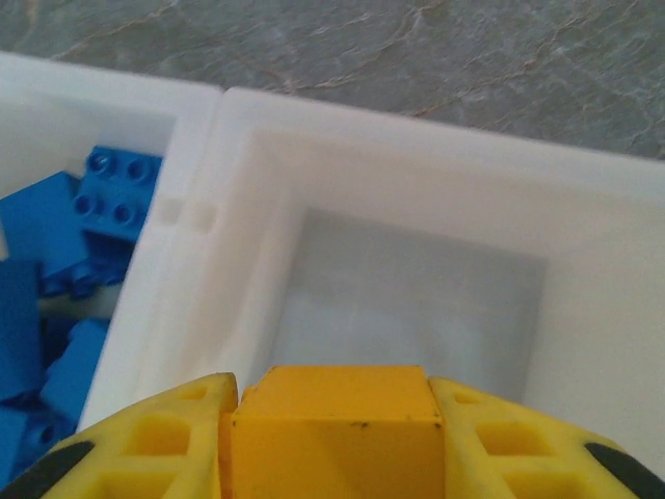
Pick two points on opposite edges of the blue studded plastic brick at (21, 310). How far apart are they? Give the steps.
Actual size ≈ 4.7 cm
Opposite edges: (21, 261), (21, 393)
Size in pixels = 393 − 261 = 132 px
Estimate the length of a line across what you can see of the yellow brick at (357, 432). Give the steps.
Actual size ≈ 3.5 cm
Opposite edges: (231, 432), (443, 432)
Size in pixels = 443 − 231 = 212 px
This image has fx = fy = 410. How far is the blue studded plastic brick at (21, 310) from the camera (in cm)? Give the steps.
Depth = focal length × actual size / size in pixels = 410 × 4.7 / 132 = 14.6 cm
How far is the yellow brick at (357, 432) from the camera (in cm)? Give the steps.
Depth = focal length × actual size / size in pixels = 410 × 3.5 / 212 = 6.8 cm
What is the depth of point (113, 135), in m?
0.135
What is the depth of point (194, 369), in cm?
10.1
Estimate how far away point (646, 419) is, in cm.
8.5
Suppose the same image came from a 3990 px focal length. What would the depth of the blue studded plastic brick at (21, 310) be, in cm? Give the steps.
Depth = focal length × actual size / size in pixels = 3990 × 4.7 / 132 = 142.1 cm
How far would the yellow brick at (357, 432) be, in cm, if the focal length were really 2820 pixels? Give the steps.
Depth = focal length × actual size / size in pixels = 2820 × 3.5 / 212 = 46.6 cm
